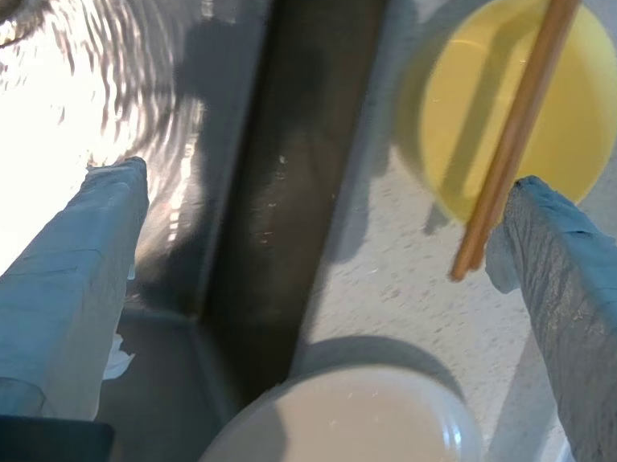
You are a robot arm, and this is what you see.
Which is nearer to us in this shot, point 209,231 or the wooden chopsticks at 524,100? wooden chopsticks at 524,100
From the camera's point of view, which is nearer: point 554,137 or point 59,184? point 554,137
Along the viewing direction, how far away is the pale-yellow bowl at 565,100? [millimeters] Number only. 290
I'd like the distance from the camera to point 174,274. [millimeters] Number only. 480
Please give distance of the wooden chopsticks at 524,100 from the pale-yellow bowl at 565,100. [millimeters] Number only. 58
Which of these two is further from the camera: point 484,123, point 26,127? point 26,127
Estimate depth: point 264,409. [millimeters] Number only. 294
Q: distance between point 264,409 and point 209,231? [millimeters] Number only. 228
